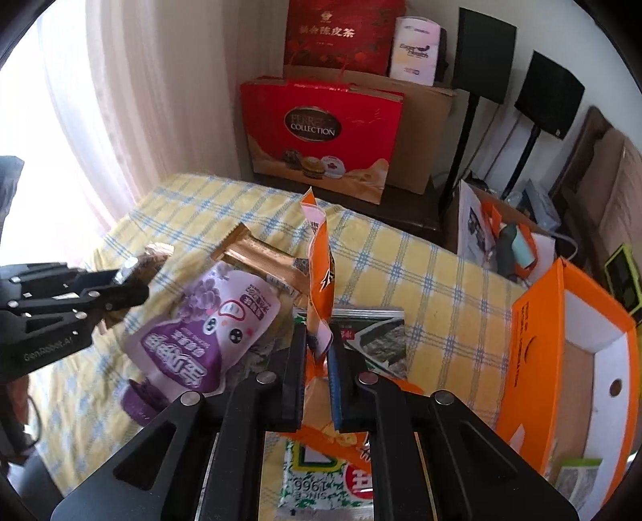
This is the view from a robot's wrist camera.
What's the distance from my viewpoint to point (427, 92)? -> Somewhere near 349 millimeters.
How far into the scene is the thin pink-and-orange packet near (319, 277), counting from the camera? -> Roughly 115 millimeters.
camera to the dark seaweed pack near (380, 336) distance pls -> The dark seaweed pack near (380, 336) sits about 149 millimeters away.
Depth to point (505, 381), please. -> Its depth is about 134 millimeters.
what's the gap in depth from point (269, 249) to point (507, 139) -> Roughly 373 millimeters.
In the actual world, the thin pink-and-orange packet near (319, 277) is how far from point (487, 275)? -> I get 178 millimeters.
